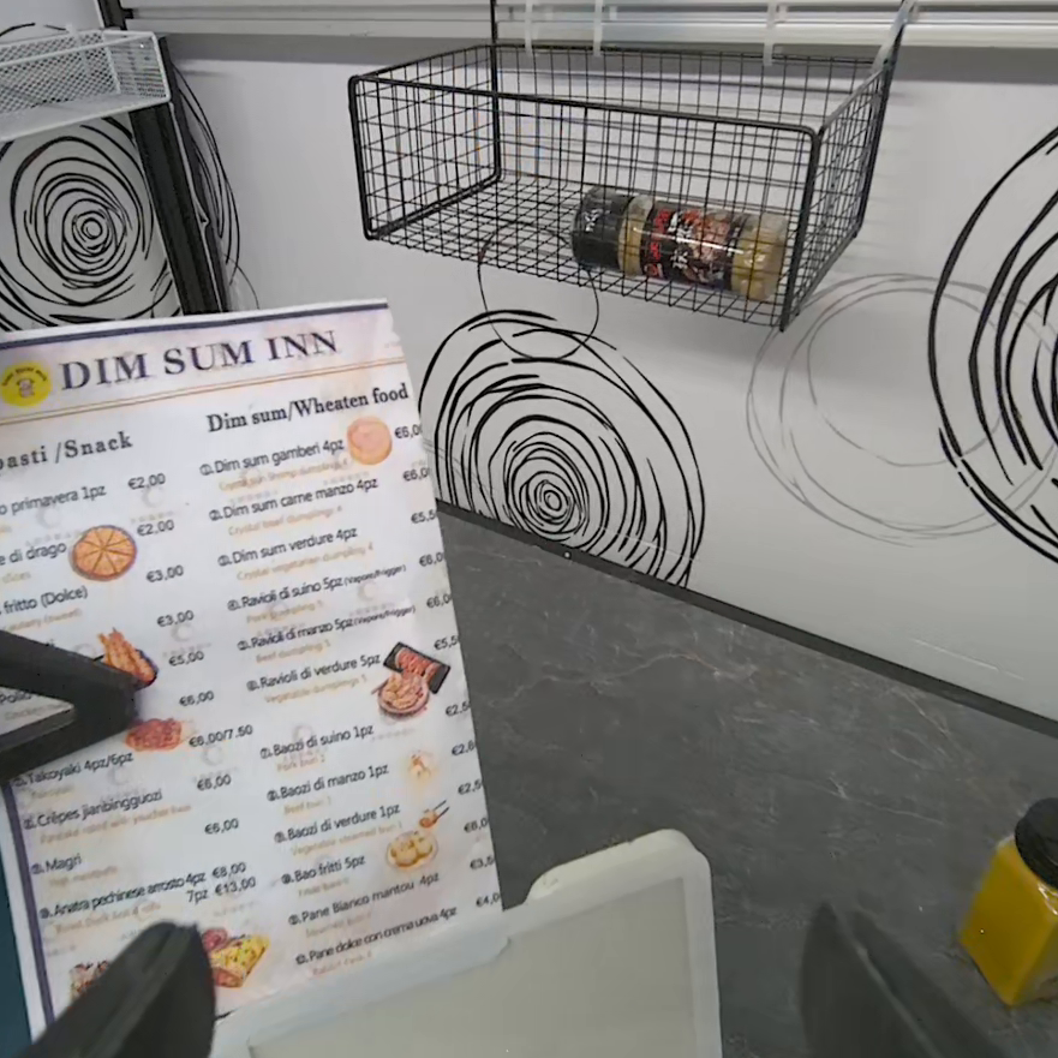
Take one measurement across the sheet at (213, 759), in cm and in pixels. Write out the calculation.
Real size ~ 19.3 cm
Edge pixels: (136, 324), (256, 994)
Apparent size = sqrt((256 - 136)**2 + (994 - 324)**2) = 681 px
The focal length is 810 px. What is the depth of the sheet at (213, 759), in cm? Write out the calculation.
Distance from the camera = focal length * real size / apparent size = 810 * 19.3 / 681 = 23.0 cm
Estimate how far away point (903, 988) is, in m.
0.078
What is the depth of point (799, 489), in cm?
63.6
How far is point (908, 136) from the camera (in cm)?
48.9
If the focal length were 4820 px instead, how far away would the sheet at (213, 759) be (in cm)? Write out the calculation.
Distance from the camera = focal length * real size / apparent size = 4820 * 19.3 / 681 = 136.6 cm
